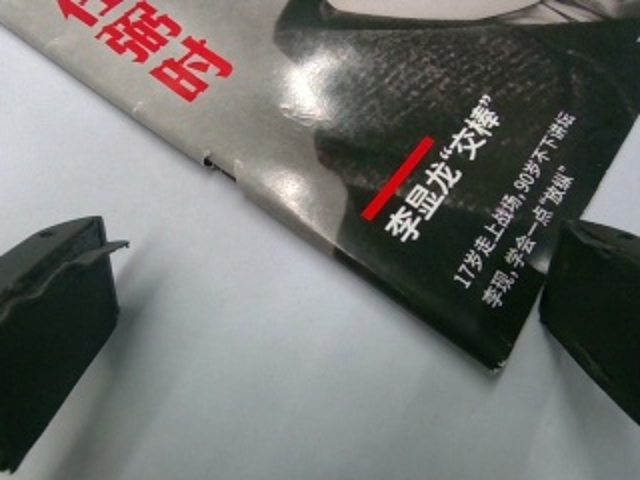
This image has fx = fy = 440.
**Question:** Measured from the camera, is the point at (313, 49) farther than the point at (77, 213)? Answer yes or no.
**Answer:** Yes

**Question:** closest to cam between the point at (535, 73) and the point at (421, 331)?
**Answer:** Depth-wise, of the point at (535, 73) and the point at (421, 331), the nearer is the point at (421, 331).

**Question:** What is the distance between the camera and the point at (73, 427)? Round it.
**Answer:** Measured from the camera, the point at (73, 427) is 8cm away.

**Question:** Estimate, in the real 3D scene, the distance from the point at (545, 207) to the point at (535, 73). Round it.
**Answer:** The point at (545, 207) and the point at (535, 73) sit about 4cm from each other.

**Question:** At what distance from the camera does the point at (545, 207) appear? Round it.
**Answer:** The point at (545, 207) sits 11cm from the camera.

